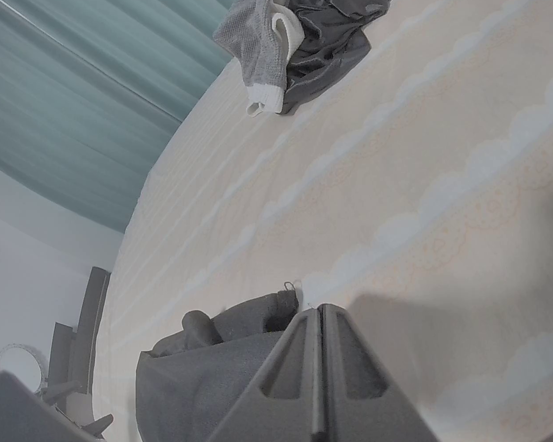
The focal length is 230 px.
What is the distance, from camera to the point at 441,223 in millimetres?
84

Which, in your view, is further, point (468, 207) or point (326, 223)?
point (326, 223)

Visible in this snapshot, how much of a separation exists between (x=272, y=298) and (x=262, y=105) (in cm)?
20.5

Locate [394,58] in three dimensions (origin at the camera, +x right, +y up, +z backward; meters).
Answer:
(0.091, 0.129, -0.139)

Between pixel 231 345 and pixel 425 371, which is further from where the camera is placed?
pixel 231 345

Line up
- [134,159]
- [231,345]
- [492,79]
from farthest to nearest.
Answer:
[134,159] > [231,345] > [492,79]

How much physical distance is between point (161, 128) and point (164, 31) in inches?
27.21

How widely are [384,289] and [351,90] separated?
15.8 cm

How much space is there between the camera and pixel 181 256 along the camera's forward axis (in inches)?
12.59

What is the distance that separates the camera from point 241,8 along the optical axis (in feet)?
0.788

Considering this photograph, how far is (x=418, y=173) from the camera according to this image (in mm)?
100

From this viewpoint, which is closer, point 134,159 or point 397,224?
point 397,224

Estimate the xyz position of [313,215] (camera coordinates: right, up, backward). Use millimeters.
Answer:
(24, 3, -149)

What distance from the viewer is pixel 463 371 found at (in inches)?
2.32

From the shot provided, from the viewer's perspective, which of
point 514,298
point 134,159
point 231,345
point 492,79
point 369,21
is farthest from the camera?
point 134,159

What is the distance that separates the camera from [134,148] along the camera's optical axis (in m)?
1.657

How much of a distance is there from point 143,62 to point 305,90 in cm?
157.2

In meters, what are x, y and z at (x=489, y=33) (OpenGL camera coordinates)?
(0.134, 0.120, -0.077)

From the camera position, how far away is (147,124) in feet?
4.987

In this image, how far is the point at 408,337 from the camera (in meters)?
0.080

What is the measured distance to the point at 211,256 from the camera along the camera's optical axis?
24.3 cm

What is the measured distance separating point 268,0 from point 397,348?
294mm

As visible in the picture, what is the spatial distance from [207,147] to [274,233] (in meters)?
0.342
